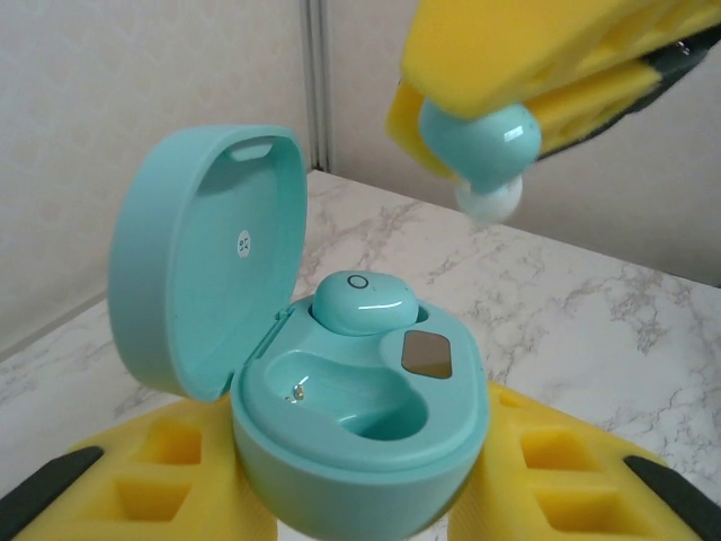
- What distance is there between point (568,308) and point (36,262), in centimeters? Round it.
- 65 cm.
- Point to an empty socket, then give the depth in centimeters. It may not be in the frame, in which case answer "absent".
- (338,395), 7 cm
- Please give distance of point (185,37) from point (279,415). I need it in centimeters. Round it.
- 65 cm.
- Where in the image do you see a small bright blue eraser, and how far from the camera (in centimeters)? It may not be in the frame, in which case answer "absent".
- absent
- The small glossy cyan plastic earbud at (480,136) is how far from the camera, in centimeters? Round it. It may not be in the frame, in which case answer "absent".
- 7 cm.
